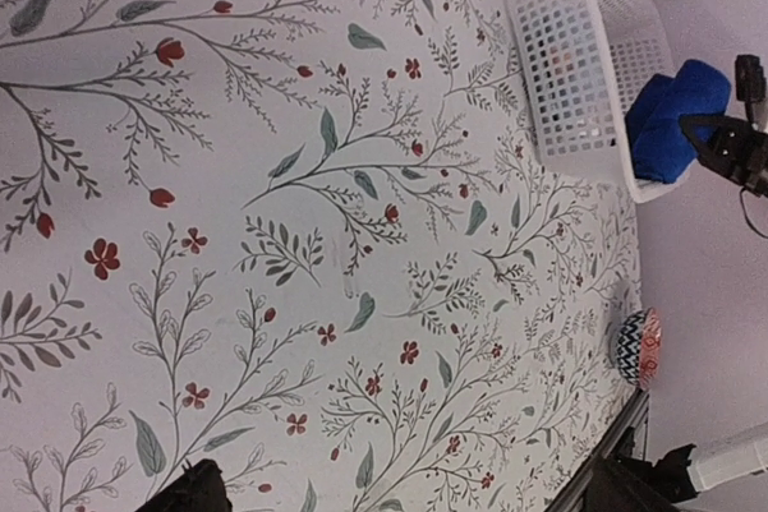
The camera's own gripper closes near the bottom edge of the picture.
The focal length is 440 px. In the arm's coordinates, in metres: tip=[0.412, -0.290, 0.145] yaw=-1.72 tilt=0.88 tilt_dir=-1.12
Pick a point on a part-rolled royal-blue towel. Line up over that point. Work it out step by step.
Part-rolled royal-blue towel: pixel (662, 153)
Where the gripper would land: (205, 376)
Gap right in the image: about 0.386 m
Gap up in the image: about 0.168 m
Image right, in the arm's axes = (cos(yaw), sin(yaw)) = (cos(-1.72), sin(-1.72)) = (-0.149, -0.989)
Image up, in the arm's axes = (-sin(yaw), cos(yaw)) = (0.989, -0.149)
Move = gap right * image right + gap up * image up = 0.386 * (-0.149, -0.989) + 0.168 * (0.989, -0.149) = (0.109, -0.407) m
Goal = tip + move = (0.412, -0.290) + (0.109, -0.407) = (0.521, -0.697) m
Length of the move = sqrt(0.109^2 + (-0.407)^2) = 0.421 m
Lined up to begin with (within 0.02 m)? 0.421 >= 0.02, so no
